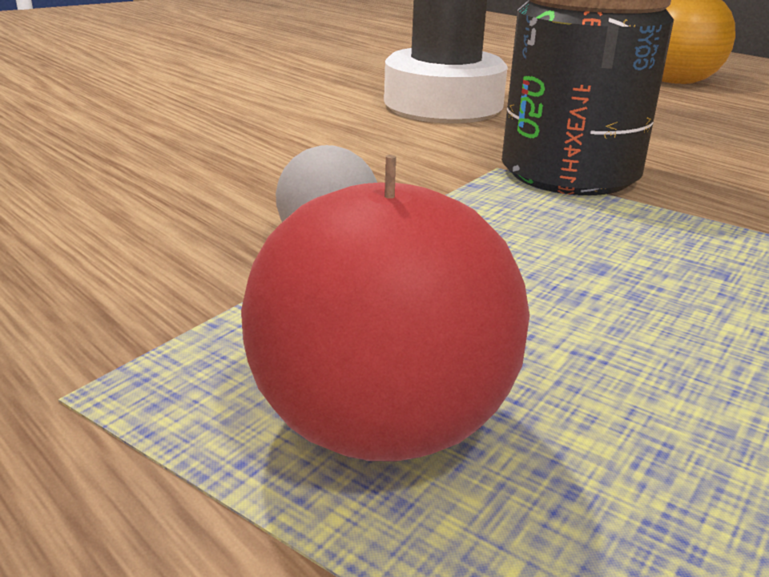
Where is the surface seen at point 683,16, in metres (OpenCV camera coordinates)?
(0.229, -0.208, 0.575)

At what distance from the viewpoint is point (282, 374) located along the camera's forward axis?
17.4 cm

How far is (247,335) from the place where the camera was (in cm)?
18.4

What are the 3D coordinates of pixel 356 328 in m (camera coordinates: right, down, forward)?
(-0.006, 0.009, 0.163)

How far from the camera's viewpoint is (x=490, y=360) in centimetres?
17.2

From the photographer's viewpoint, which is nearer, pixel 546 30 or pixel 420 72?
pixel 546 30

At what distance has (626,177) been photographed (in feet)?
1.243

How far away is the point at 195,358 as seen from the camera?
0.242 metres

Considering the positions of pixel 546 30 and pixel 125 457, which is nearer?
pixel 125 457

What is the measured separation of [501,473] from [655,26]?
24.2 cm

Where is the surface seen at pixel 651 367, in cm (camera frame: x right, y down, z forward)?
(8.7, 2.6, 24.6)

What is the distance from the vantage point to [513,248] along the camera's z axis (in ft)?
1.065

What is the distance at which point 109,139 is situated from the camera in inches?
17.55

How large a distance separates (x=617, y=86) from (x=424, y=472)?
0.232 m

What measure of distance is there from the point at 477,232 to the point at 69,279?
0.593ft

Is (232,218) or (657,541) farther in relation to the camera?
(232,218)

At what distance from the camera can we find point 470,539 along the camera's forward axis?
7.02 inches

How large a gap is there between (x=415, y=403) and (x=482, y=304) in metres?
0.027

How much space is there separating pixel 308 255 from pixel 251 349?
30mm

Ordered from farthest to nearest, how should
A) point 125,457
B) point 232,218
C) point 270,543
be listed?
1. point 232,218
2. point 125,457
3. point 270,543

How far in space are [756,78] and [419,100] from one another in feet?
1.131

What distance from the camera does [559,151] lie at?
0.370m

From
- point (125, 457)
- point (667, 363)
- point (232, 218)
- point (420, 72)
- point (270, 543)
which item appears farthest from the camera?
point (420, 72)
